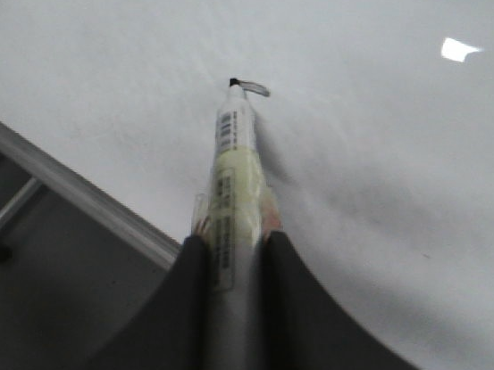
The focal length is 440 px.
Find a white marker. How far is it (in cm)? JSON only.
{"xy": [238, 211], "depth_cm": 11.6}
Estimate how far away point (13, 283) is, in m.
1.15
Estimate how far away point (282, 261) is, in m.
0.10
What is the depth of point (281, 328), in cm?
7.6
